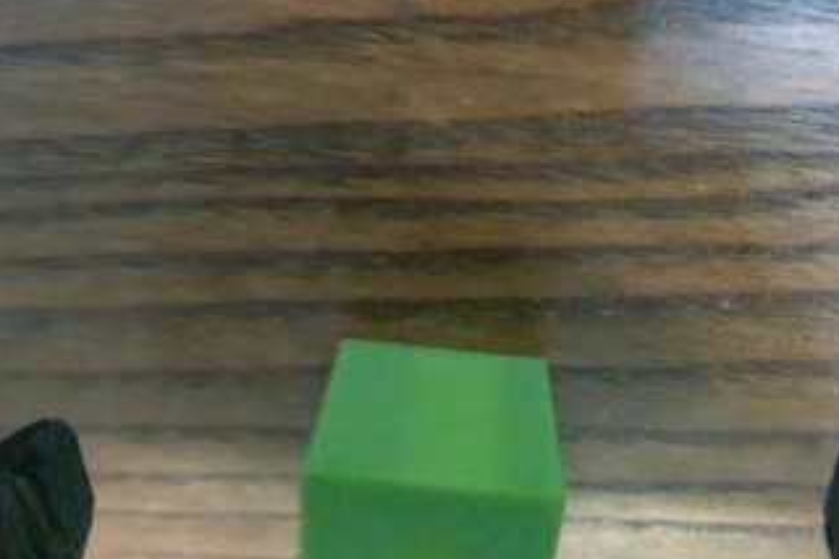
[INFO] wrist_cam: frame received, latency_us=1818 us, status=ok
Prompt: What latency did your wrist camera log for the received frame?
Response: The logged latency was 1818 us.

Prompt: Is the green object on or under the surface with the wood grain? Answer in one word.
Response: On

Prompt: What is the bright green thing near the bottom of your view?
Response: It is a plain green cube-shaped block.

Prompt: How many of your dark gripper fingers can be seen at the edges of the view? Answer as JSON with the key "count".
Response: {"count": 2}

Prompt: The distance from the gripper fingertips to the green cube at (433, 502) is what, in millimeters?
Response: About 16 millimetres.

